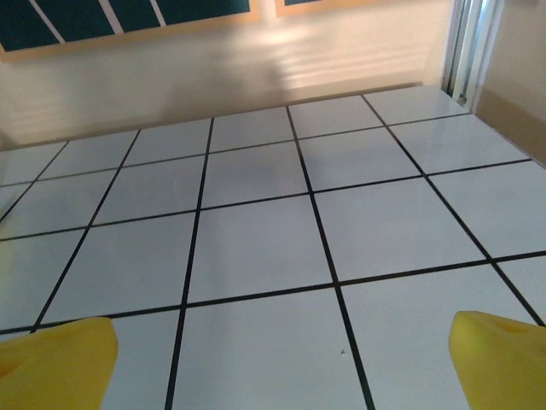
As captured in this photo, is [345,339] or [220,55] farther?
[220,55]

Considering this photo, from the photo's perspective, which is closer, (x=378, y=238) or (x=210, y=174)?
(x=378, y=238)

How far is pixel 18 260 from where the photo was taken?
275 mm

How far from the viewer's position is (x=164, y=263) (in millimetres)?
251

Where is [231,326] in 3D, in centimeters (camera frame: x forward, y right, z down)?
(20.3, -2.5, 7.1)

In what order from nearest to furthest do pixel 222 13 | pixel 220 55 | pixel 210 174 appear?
pixel 210 174, pixel 222 13, pixel 220 55

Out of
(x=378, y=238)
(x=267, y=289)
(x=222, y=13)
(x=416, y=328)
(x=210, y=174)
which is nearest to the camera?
(x=416, y=328)

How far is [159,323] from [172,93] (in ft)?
1.117

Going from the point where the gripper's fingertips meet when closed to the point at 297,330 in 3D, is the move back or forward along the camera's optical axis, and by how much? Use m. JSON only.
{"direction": "forward", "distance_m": 0.102}

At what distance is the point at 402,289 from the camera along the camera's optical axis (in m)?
0.208

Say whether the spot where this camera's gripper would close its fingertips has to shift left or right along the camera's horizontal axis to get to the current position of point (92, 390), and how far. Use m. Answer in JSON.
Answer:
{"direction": "left", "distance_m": 0.047}

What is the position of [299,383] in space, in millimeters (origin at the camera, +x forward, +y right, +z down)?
(172, 14, 89)

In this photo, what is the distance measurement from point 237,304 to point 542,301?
17.7 cm

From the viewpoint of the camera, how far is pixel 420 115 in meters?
0.380

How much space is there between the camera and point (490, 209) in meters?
0.250

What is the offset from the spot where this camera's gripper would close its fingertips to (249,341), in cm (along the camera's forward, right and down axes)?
(10.1, -1.5, 4.2)

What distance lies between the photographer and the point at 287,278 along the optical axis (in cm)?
22.5

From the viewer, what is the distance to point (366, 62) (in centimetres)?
45.4

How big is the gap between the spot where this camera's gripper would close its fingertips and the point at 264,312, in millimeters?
118

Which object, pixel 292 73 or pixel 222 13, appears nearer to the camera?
pixel 222 13

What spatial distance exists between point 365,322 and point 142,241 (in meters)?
0.182

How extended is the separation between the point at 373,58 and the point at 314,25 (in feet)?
0.303

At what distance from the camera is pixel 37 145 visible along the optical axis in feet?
1.575

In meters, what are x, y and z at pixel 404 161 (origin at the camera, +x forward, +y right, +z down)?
(0.315, 0.124, -0.045)

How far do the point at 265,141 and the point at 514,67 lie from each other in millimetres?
298

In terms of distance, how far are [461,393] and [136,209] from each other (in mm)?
277

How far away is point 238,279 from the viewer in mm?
230
